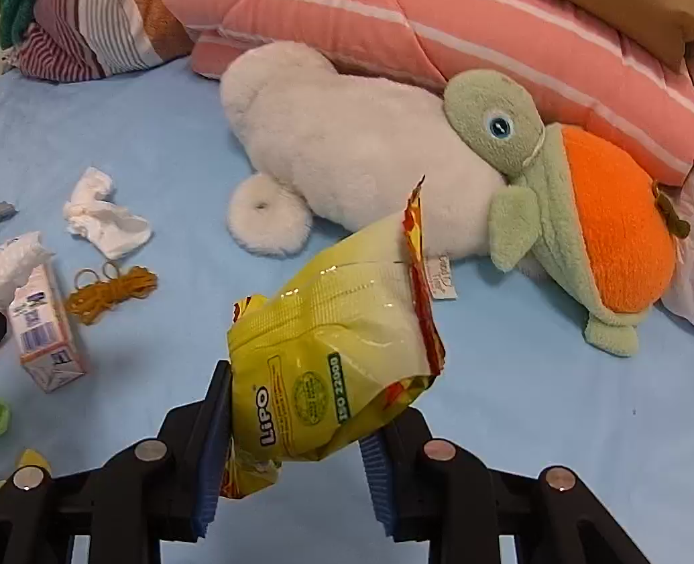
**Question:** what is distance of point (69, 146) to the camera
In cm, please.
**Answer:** 41.0cm

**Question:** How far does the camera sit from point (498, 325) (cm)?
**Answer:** 29.5cm

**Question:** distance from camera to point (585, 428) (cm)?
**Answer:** 25.0cm

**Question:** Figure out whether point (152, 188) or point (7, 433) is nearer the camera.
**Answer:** point (7, 433)

